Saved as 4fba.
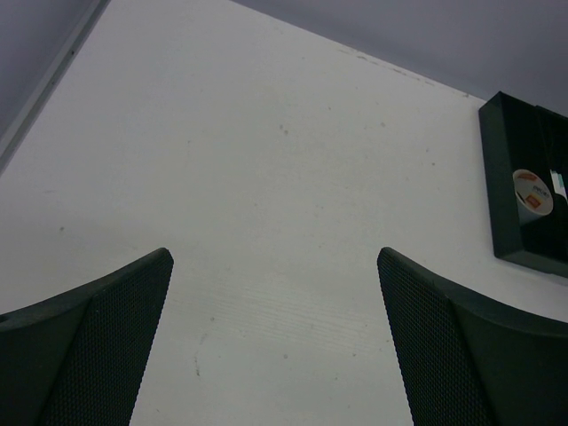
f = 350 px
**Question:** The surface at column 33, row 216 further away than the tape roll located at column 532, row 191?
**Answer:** nope

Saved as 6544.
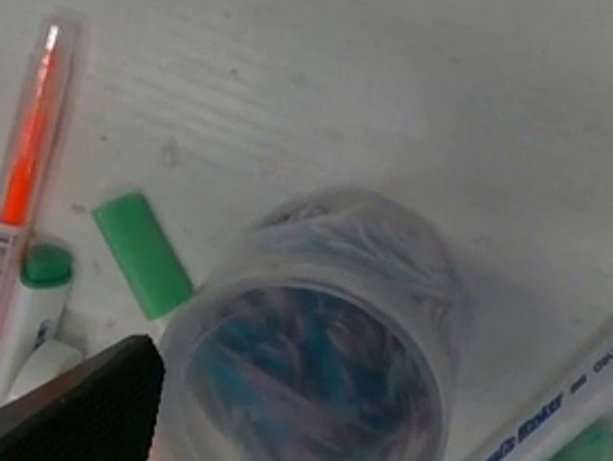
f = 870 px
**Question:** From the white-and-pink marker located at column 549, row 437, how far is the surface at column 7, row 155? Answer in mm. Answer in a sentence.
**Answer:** Between the white-and-pink marker located at column 549, row 437 and the surface at column 7, row 155, the distance is 148 millimeters.

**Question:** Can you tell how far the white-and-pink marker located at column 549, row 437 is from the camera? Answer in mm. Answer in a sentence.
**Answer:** Looking through the camera, the white-and-pink marker located at column 549, row 437 is about 206 millimeters away.

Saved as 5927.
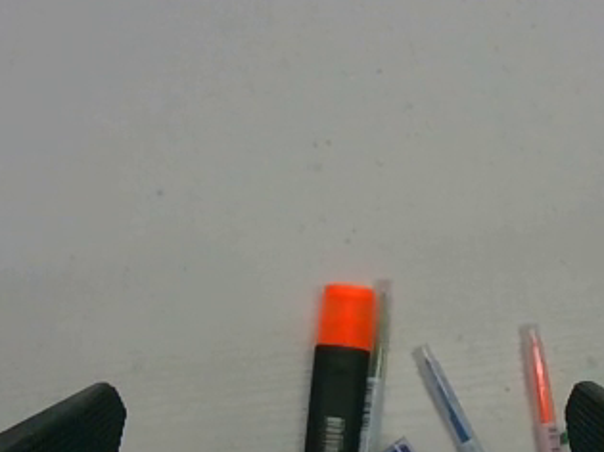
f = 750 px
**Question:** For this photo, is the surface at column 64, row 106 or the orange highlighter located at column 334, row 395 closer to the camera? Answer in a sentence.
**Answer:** Comparing the surface at column 64, row 106 and the orange highlighter located at column 334, row 395, the smaller distance from the camera belongs to the orange highlighter located at column 334, row 395.

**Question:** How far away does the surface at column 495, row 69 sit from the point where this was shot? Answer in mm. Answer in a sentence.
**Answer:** The z-distance from the camera to the surface at column 495, row 69 is 438 millimeters.

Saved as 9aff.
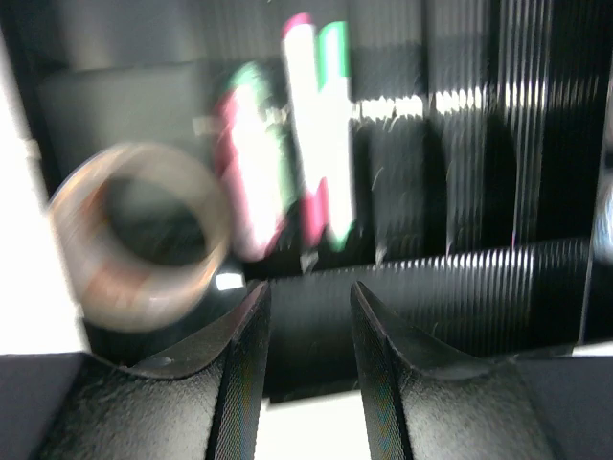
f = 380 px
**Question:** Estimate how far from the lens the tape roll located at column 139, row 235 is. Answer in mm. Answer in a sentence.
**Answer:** The distance between the camera and the tape roll located at column 139, row 235 comes out to 235 millimeters.

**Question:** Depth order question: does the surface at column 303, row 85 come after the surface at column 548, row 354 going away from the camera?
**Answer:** nope

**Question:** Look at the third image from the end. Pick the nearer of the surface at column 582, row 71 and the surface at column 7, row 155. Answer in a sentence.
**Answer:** Between the surface at column 582, row 71 and the surface at column 7, row 155, the lens is nearest to the surface at column 582, row 71.

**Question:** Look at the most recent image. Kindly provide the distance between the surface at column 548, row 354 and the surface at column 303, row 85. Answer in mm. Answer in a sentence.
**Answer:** As the crow flies, the surface at column 548, row 354 to the surface at column 303, row 85 is 241 millimeters.

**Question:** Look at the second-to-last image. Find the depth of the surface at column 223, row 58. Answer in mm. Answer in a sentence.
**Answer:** The estimated depth of the surface at column 223, row 58 from the camera is 435 millimeters.

